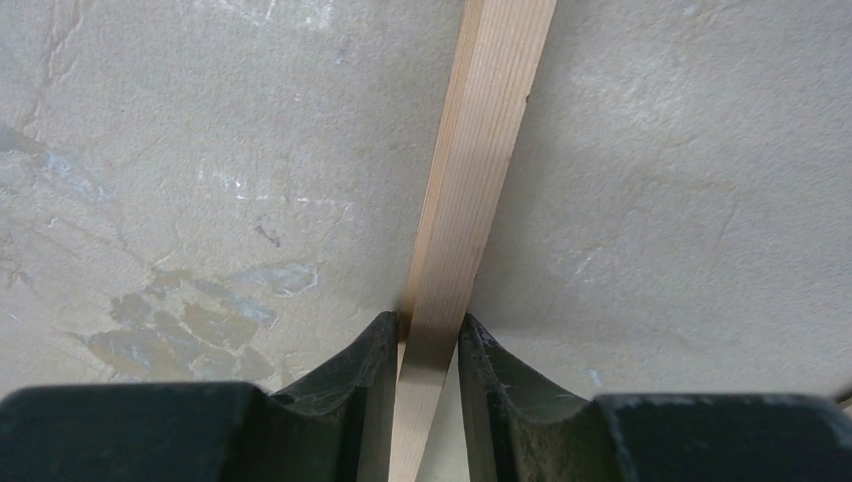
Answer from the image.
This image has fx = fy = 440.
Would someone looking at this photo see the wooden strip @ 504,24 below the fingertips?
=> no
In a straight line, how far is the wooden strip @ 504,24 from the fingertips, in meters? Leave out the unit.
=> 0.093
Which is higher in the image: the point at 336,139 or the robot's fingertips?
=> the point at 336,139
